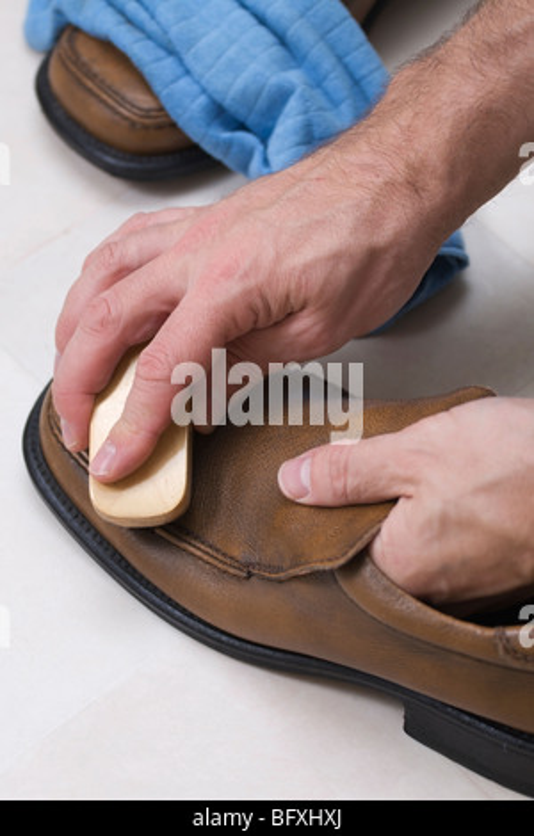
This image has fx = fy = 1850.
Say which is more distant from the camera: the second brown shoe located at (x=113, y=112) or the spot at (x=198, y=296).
The second brown shoe located at (x=113, y=112).
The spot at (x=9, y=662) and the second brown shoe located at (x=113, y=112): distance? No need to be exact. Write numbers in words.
Twenty-seven centimetres.
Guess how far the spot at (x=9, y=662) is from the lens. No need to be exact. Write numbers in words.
Seventy-five centimetres.
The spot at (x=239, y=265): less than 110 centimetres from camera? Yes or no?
Yes.
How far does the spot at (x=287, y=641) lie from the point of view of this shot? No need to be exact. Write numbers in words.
Seventy-two centimetres.
